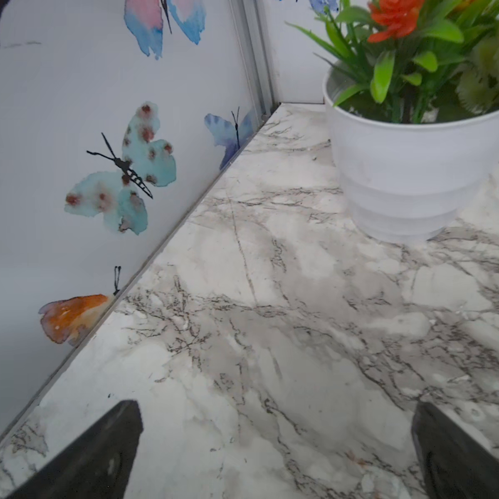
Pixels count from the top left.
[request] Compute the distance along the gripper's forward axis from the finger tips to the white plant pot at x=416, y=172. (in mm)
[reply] about 111 millimeters
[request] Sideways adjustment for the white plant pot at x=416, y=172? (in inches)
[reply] 3.5 inches right
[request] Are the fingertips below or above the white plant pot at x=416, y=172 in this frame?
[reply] below
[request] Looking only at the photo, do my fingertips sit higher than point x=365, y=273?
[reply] no
